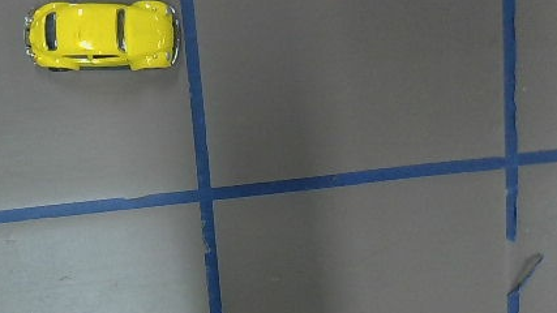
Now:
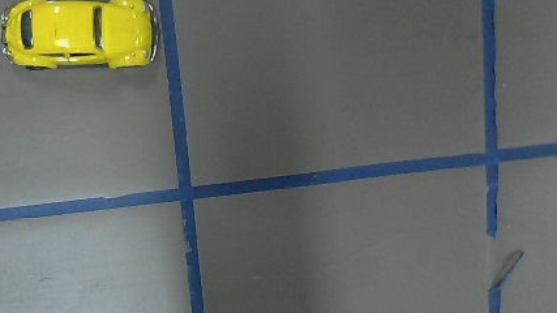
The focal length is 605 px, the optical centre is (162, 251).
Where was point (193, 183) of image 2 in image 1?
[213, 184]
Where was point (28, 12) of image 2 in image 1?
[52, 14]
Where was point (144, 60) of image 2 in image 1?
[165, 62]
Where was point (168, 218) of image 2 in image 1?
[187, 219]
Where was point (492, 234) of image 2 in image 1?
[511, 237]
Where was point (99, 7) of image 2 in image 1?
[122, 9]
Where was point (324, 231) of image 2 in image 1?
[342, 233]
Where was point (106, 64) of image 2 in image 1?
[128, 66]
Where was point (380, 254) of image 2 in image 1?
[398, 257]
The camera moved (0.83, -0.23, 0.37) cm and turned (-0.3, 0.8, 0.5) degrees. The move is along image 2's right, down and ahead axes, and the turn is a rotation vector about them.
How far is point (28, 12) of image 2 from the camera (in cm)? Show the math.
In image 1: (52, 14)
Lens distortion: small
Corrected for the turn = (52, 14) rotated by (0.3, -0.8, -0.5) degrees = (41, 11)
Parallax in x = 41 - 28 = 13 px
Pixels from centre = 41 - 162 = -121 px
Depth = (focal length × move right - pixels from centre × move ahead) / parallax = (605 × 0.83 - (-121) × 0.37) / 13 = (502.15 - (-44.77)) / 13 = 546.92 / 13 = 42.1 cm
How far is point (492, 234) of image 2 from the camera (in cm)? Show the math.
In image 1: (511, 237)
Lens distortion: small
Corrected for the turn = (511, 237) rotated by (0.3, -0.8, -0.5) degrees = (500, 231)
Parallax in x = 500 - 492 = 8 px, too small to triangulate
Depth ≈ 48.2 cm
